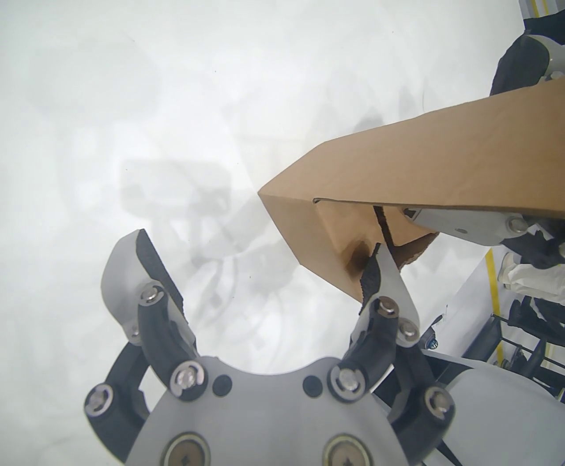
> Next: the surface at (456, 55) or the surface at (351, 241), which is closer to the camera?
The surface at (351, 241).
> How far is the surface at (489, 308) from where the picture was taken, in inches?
Approx. 64.7 inches.
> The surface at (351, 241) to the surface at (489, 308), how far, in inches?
Approx. 96.0 inches.
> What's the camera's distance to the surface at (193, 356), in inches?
Approx. 2.8 inches.
